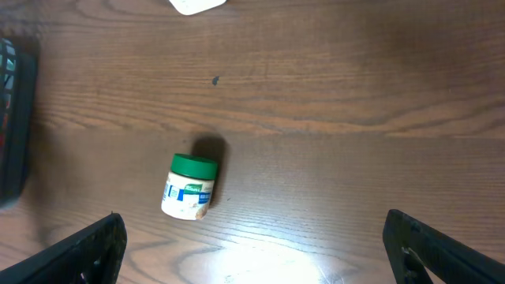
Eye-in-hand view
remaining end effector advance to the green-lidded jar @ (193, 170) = 229 millimeters
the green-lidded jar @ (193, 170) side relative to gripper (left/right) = left
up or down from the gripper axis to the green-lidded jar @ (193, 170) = down
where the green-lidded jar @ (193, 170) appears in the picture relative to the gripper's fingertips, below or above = above
